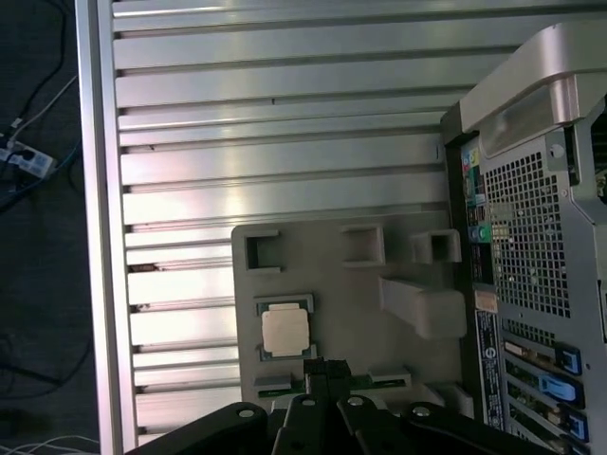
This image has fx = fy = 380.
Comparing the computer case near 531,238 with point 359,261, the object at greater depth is point 359,261.
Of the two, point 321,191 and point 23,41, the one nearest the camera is point 321,191.
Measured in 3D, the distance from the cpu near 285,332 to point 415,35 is 32.8 cm.
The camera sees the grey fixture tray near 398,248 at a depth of 37.1 cm.
